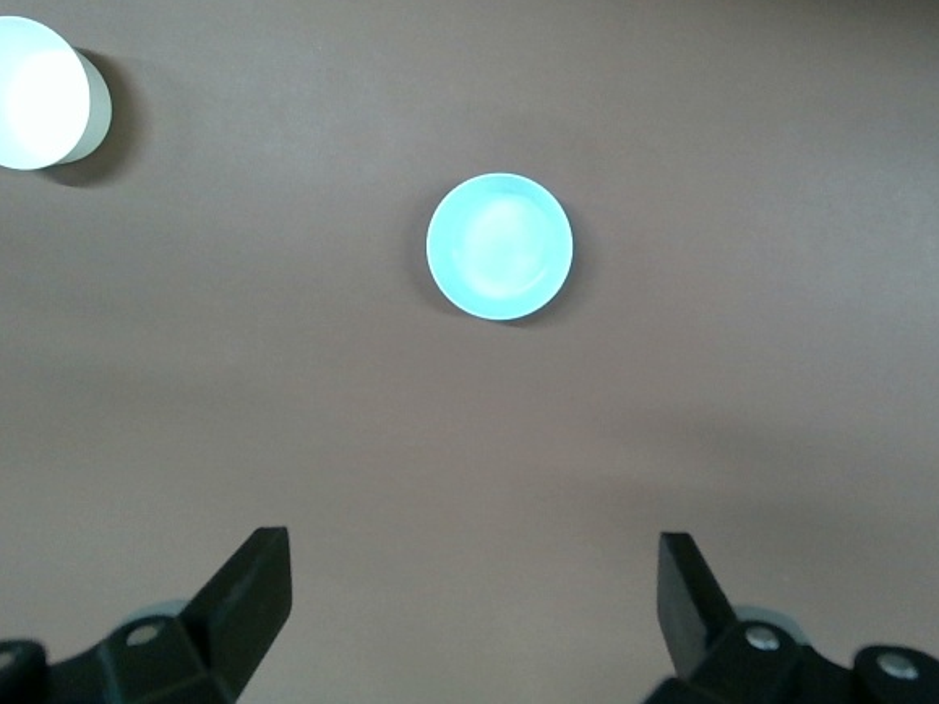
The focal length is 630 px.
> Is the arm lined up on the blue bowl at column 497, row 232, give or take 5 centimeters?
No
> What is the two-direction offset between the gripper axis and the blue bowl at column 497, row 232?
Go 0.007 meters to the left and 0.088 meters up.
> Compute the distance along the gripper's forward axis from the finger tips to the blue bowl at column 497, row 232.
0.401 meters ahead.
